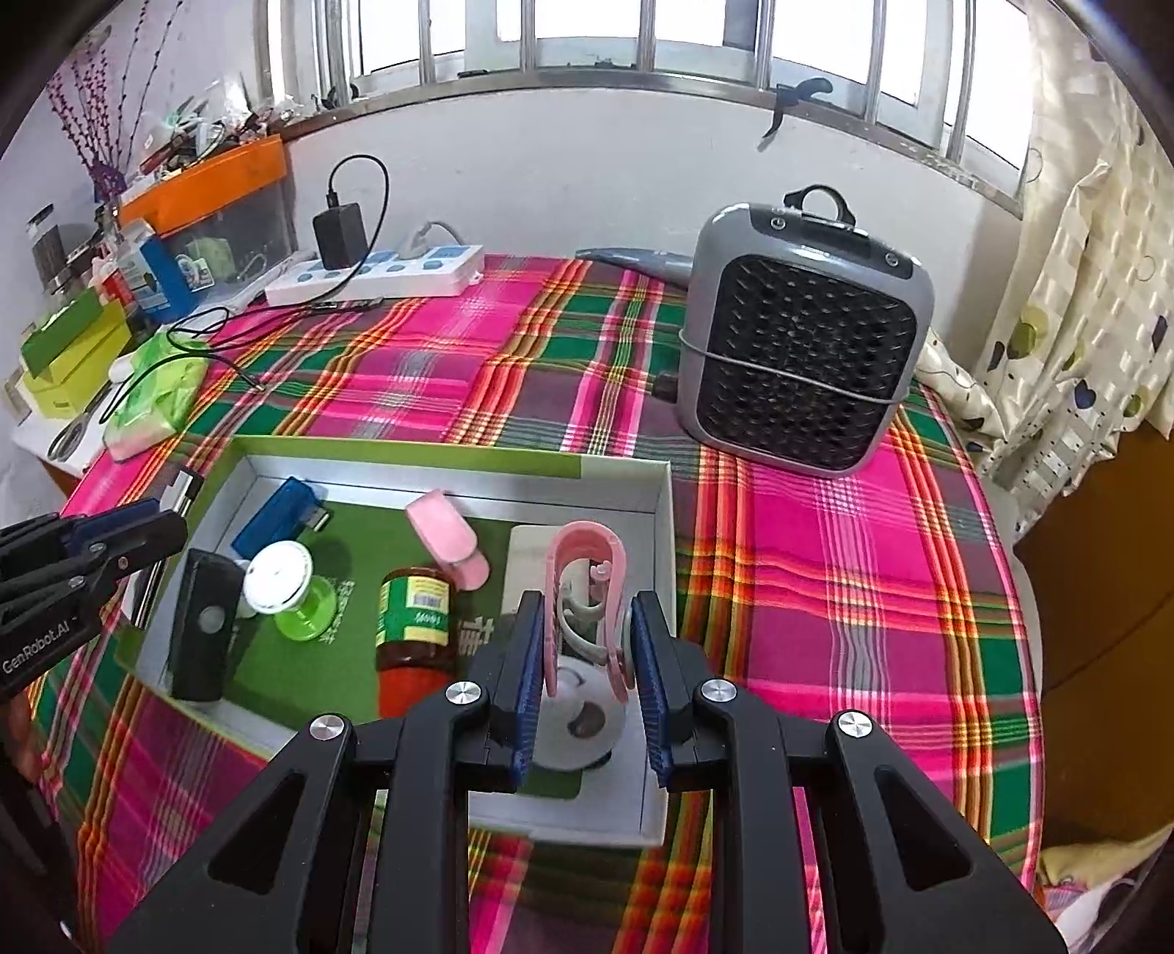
**Estimate how far from the lens the pink clip near <446, 534> is.**
174mm.

**Estimate how far from the lens the grey heater is.**
169mm.

**Give me the width of the pink clip near <446, 534>, please.**
20mm.

